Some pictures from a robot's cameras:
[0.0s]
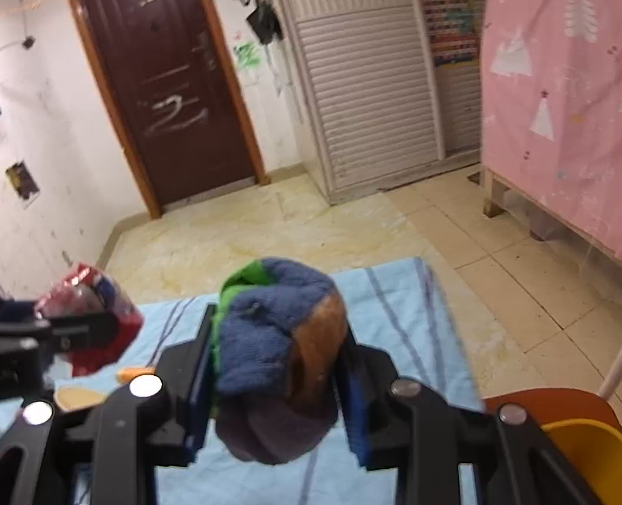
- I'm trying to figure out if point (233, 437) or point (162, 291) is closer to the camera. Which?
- point (233, 437)
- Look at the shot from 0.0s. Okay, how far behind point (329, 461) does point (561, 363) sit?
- 73 cm
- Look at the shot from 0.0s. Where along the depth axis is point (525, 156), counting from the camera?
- 125 cm
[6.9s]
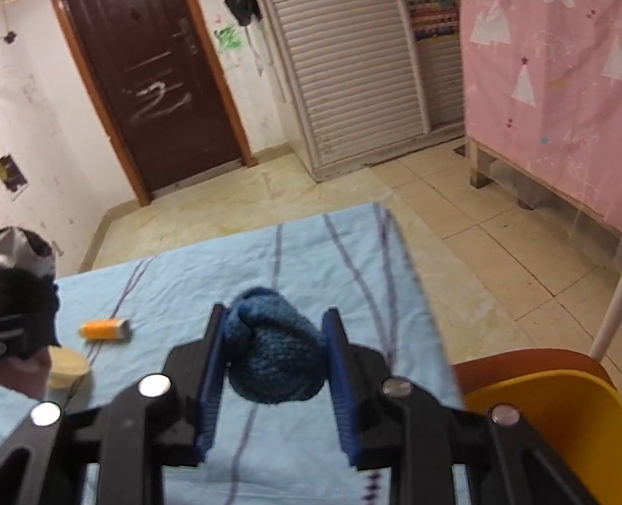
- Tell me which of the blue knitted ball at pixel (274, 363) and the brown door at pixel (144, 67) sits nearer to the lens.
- the blue knitted ball
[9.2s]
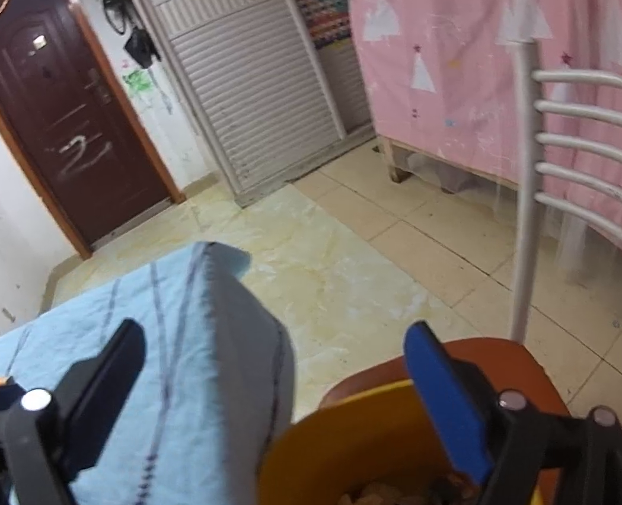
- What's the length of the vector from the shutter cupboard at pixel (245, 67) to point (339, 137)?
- 72 cm
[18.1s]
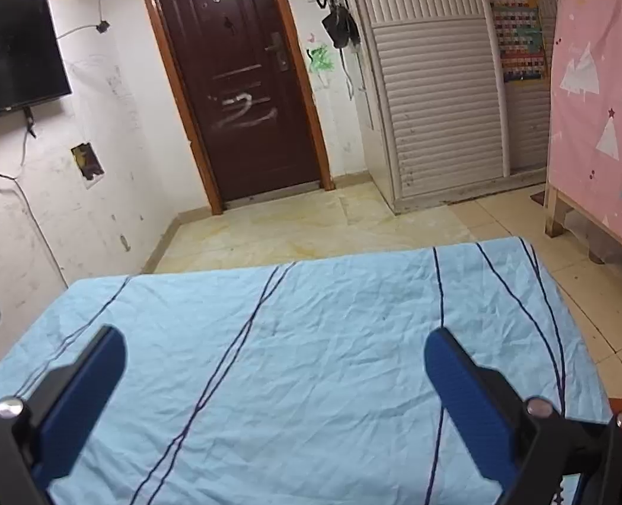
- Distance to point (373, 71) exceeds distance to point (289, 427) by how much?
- 143 cm
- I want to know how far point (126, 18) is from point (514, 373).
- 271 cm
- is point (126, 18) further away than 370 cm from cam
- no
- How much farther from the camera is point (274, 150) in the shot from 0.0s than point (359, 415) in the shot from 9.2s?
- 217 cm
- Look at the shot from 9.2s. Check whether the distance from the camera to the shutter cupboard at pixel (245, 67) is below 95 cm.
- no
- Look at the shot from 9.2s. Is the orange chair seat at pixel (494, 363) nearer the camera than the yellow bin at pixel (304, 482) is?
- no
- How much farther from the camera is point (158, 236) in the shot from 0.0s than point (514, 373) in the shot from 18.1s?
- 203 cm
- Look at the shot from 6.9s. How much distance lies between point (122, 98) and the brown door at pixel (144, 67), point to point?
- 26 cm
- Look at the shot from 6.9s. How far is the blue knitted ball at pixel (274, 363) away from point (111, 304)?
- 30 cm
